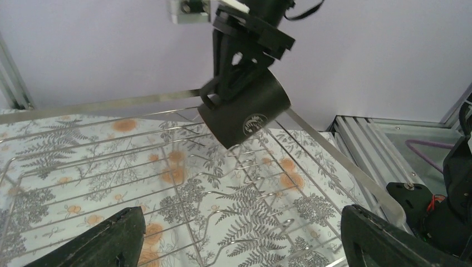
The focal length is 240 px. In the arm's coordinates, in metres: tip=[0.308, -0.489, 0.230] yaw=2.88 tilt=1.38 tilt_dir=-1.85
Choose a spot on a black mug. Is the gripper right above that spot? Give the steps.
Black mug: at (245, 114)
Going straight down, the gripper lands: below the image
Offset right in the image ≈ 0.013 m
Offset up in the image ≈ 0.217 m
Image right, in the arm's axes = (cos(yaw), sin(yaw)) = (cos(2.88), sin(2.88)) = (-0.966, 0.259)
Image up, in the arm's axes = (-sin(yaw), cos(yaw)) = (-0.259, -0.966)
Move = offset right × image right + offset up × image up = 0.013 × (-0.966, 0.259) + 0.217 × (-0.259, -0.966) = (-0.069, -0.206) m
New position = tip + move = (0.308, -0.489) + (-0.069, -0.206) = (0.239, -0.695) m
Distance to move = √((-0.069)² + (-0.206)²) = 0.217 m
Lined up (within 0.02 m)? 0.217 ≥ 0.02, so no
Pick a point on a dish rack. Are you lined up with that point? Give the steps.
Dish rack: at (166, 183)
Going straight down, the gripper lands: below the image
Offset right in the image ≈ -0.097 m
Offset up in the image ≈ 0.202 m
Image right, in the arm's axes = (cos(yaw), sin(yaw)) = (cos(2.88), sin(2.88)) = (-0.966, 0.259)
Image up, in the arm's axes = (-sin(yaw), cos(yaw)) = (-0.259, -0.966)
Move = offset right × image right + offset up × image up = -0.097 × (-0.966, 0.259) + 0.202 × (-0.259, -0.966) = (0.041, -0.220) m
New position = tip + move = (0.308, -0.489) + (0.041, -0.220) = (0.349, -0.709) m
Distance to move = √(0.041² + (-0.220)²) = 0.224 m
Lined up (within 0.02 m)? 0.224 ≥ 0.02, so no
